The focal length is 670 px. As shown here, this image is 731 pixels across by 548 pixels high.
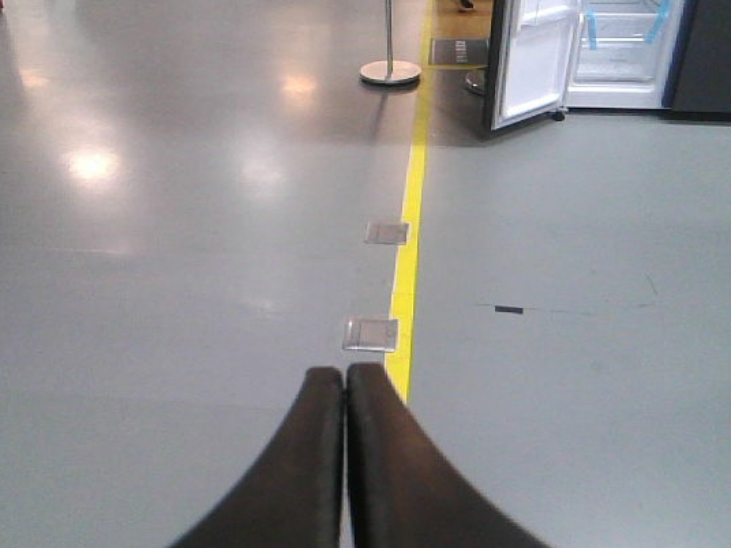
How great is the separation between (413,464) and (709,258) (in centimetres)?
188.5

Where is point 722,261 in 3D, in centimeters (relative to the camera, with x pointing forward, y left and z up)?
(174.5, -89.6, 3.4)

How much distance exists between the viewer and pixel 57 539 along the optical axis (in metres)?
1.112

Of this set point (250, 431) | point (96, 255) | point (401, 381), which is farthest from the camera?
point (96, 255)

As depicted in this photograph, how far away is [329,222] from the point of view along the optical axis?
1944 millimetres

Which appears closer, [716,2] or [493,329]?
[493,329]

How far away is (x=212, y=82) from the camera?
3.005m

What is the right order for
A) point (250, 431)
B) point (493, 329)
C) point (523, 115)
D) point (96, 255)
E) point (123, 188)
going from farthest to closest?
point (523, 115) > point (123, 188) > point (96, 255) > point (493, 329) > point (250, 431)

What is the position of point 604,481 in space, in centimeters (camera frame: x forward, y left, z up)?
(120.4, -41.0, -35.7)

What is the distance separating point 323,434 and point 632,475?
49.56 inches

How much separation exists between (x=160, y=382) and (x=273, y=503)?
1.412 metres

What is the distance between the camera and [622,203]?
6.562 feet

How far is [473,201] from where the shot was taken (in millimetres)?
2036

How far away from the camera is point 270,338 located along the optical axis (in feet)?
4.987

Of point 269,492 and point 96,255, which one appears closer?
point 269,492

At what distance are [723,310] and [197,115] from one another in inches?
78.29

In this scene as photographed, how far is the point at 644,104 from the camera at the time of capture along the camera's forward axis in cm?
255.9

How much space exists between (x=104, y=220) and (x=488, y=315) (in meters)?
1.170

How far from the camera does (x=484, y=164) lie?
2243 millimetres

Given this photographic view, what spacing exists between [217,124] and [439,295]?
1363mm

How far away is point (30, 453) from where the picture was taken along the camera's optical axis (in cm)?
125.8

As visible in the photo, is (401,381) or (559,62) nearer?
(401,381)

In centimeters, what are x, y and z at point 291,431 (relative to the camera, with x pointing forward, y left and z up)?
(9.4, 1.0, -2.2)
